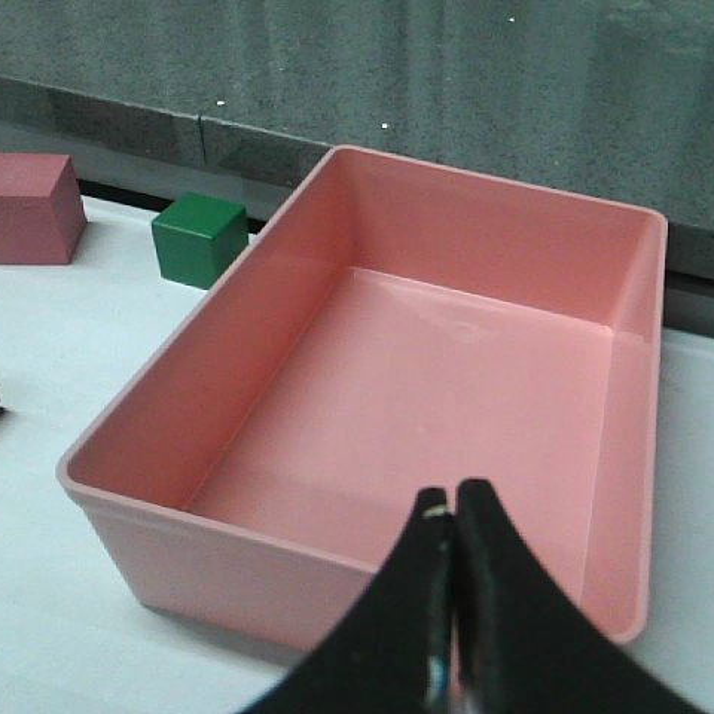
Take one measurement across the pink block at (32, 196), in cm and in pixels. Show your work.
True size ≈ 8.1 cm
Edges: (32, 153), (32, 264)
Size in the image = 264 - 153 = 111 px
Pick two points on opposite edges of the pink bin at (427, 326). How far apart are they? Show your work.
True size ≈ 25.1 cm
Edges: (126, 387), (655, 414)
Size in the image = sqrt((655 - 126)^2 + (414 - 387)^2) = 530 px
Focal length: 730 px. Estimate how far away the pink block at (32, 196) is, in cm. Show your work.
Depth = focal length * true size / size in the image = 730 * 8.1 / 111 = 53.3 cm
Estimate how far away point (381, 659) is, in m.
0.069
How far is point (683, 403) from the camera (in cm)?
51.3
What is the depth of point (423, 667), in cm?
6.7
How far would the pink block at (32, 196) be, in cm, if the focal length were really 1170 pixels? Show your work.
Depth = focal length * true size / size in the image = 1170 * 8.1 / 111 = 85.4 cm
